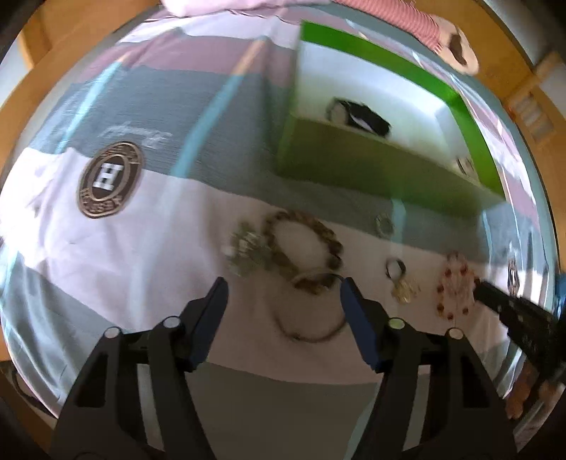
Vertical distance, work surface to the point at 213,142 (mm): 0
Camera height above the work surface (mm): 155
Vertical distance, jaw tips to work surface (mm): 22
